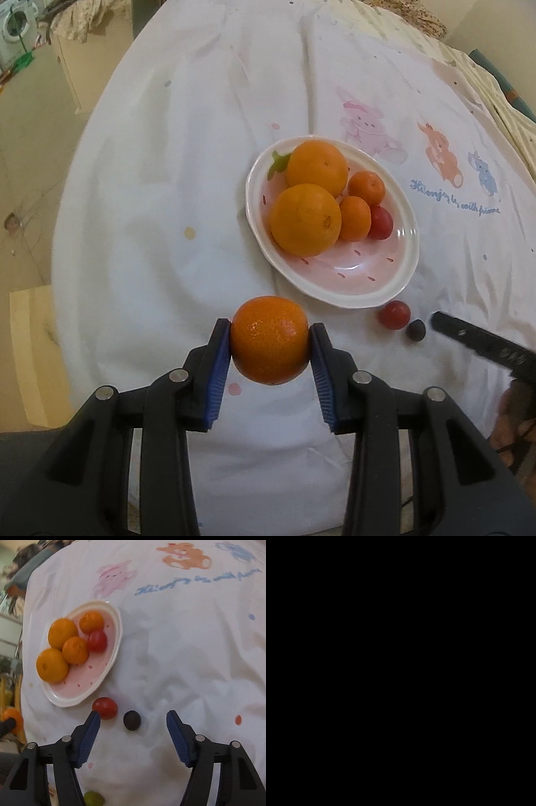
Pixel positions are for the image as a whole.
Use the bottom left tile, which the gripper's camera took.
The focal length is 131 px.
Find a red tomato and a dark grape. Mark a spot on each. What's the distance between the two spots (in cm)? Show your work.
Red tomato: at (105, 708), depth ≈ 15.4 cm
Dark grape: at (131, 720), depth ≈ 14.6 cm
Difference across the image ≈ 3.4 cm
Depth difference = 15.4 - 14.6 = 0.8 cm
Distance = sqrt(difference across the image^2 + depth difference^2) = sqrt(3.4^2 + 0.8^2) = 3.5 cm
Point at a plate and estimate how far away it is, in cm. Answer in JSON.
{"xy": [104, 674], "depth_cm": 15.5}
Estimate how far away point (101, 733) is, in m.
0.167
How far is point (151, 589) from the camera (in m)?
0.174
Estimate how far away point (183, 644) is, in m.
0.143
